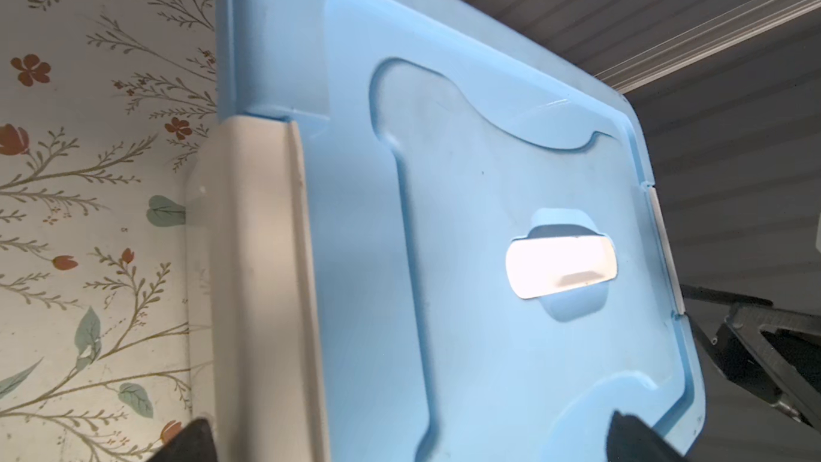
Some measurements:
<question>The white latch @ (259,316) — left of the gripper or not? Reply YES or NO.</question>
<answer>YES</answer>
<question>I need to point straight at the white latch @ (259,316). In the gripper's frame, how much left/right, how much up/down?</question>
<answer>left: 36 mm, up: 23 mm</answer>
